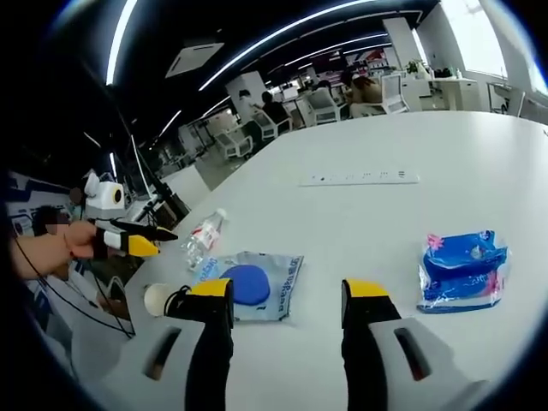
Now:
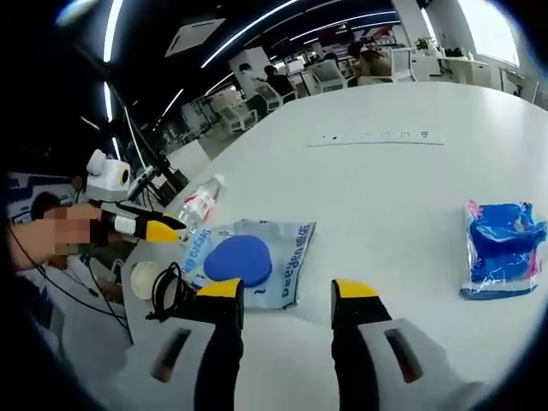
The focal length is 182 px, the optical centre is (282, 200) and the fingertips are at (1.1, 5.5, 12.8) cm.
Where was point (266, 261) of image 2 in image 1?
[265, 285]
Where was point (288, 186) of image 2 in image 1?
[283, 223]
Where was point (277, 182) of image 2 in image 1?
[273, 219]
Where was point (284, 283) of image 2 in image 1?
[280, 301]
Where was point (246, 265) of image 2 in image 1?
[248, 288]
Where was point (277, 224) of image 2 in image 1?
[274, 256]
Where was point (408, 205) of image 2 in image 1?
[379, 241]
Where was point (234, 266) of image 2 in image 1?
[238, 289]
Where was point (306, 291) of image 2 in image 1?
[296, 307]
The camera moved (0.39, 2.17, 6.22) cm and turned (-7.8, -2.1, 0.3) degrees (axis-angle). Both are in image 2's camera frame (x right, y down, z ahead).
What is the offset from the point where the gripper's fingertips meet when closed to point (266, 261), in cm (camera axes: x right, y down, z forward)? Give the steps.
Same point in image 1: (265, 285)
Lens distortion: small
With the camera's turn undone = (265, 285) rotated by (7.8, 2.1, -0.3) degrees = (273, 256)
Shift in x = 273 - 266 = 7 px, too small to triangulate
Estimated depth ~ 20.0 cm
Right of the camera ~ -1.8 cm
Down from the camera ~ 7.1 cm
From the fingertips = (right, down, depth) - fingertips = (-1.8, 7.1, 20.0) - (1.1, 5.5, 12.8) = (-2.9, 1.6, 7.2) cm
Between the fingers? no
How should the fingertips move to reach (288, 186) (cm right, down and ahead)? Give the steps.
Same point in image 1: (283, 223)
Lens distortion: too large to triangulate
Estimated depth ~ 31.3 cm
Right of the camera = (x - centre x) * depth / focal length = (288 - 282) * 31.3 / 182 = 1.0 cm
Down from the camera = (y - centre y) * depth / focal length = (186 - 200) * 31.3 / 182 = -2.4 cm
From the fingertips = (right, down, depth) - fingertips = (1.0, -2.4, 31.3) - (1.1, 5.5, 12.8) = (-0.1, -7.9, 18.5) cm
Between the fingers? no
